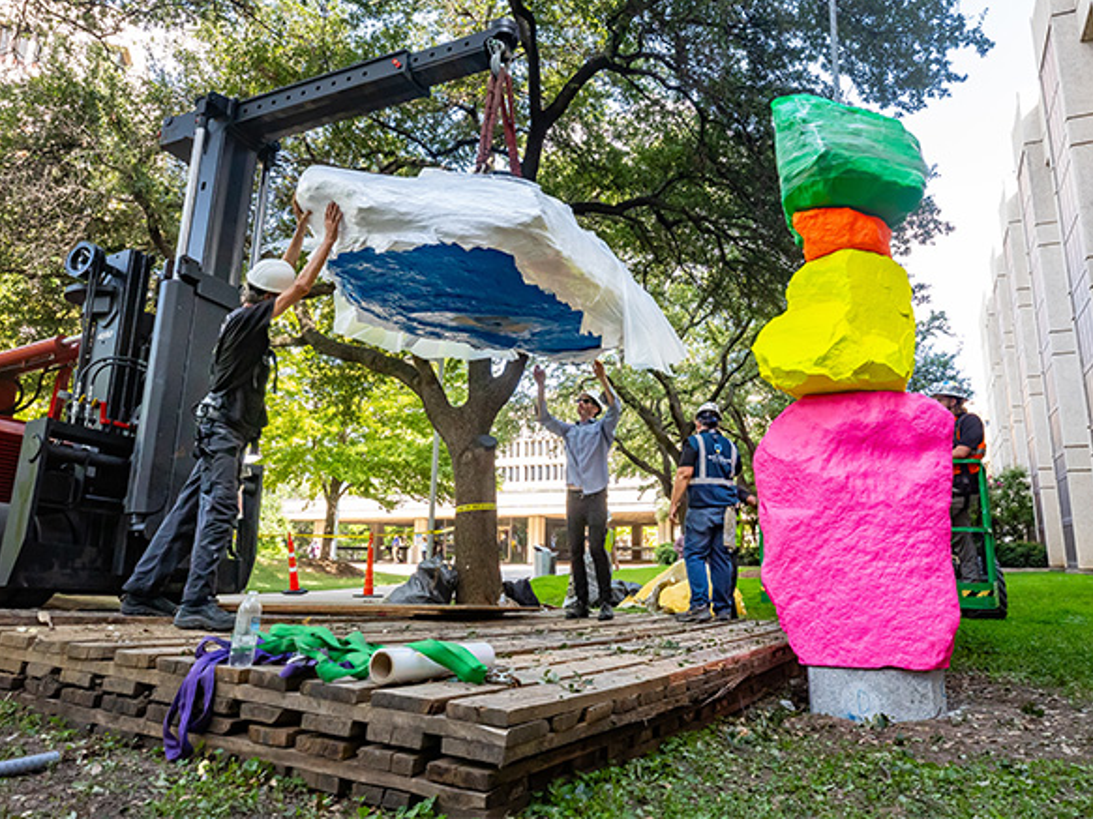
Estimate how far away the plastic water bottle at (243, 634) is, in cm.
330.9
